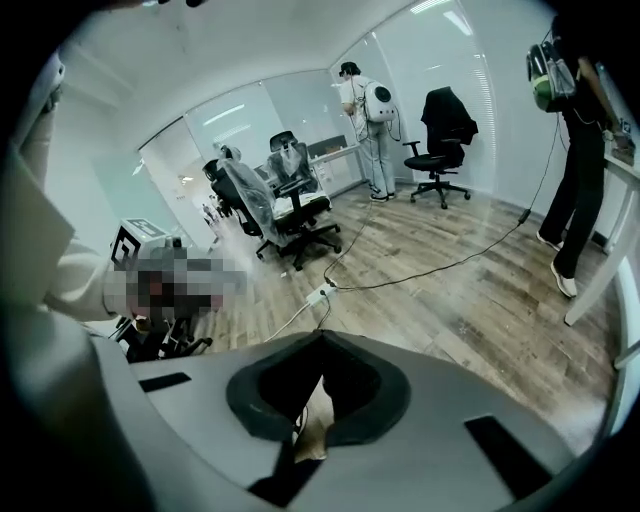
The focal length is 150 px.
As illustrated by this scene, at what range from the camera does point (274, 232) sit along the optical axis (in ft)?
3.726

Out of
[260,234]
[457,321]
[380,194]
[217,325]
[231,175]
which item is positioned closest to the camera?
[457,321]

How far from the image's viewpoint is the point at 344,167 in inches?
103.07

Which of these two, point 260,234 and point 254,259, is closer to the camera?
point 260,234

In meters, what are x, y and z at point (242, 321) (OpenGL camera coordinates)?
(-0.652, -0.485, -1.052)

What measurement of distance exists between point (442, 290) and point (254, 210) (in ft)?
4.260

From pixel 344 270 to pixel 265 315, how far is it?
670 millimetres

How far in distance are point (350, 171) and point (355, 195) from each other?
0.778 m

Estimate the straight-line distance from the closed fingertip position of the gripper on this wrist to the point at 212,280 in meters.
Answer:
0.165

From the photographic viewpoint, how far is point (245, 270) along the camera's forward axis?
5.476 ft

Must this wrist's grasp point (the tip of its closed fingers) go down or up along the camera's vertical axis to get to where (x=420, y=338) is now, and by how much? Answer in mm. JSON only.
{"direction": "down", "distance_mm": 309}

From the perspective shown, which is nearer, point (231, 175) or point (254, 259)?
point (231, 175)

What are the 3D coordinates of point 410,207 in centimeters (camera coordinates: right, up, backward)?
(91.2, 56.4, -146.0)

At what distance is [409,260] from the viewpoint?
95.1 centimetres

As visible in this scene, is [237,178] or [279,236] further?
[279,236]

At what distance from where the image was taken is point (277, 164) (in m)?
1.523

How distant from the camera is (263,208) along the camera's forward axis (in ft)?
3.294

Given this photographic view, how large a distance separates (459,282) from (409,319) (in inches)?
14.95

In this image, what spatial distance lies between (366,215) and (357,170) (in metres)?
1.676

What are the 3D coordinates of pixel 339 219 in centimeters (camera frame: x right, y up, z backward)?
(16.8, 49.1, -180.3)

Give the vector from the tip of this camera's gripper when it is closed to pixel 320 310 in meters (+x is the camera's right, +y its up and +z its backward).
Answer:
(-0.025, -0.261, -0.801)

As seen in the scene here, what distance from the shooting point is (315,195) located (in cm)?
122.7

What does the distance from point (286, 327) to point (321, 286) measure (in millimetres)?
355

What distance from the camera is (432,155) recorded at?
4.151 ft

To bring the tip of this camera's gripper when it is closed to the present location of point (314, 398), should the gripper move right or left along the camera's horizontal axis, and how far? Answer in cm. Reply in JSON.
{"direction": "left", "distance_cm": 4.4}

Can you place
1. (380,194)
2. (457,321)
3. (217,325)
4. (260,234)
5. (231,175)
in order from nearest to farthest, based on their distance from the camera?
(457,321) → (231,175) → (217,325) → (260,234) → (380,194)

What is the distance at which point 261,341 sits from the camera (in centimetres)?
86.3
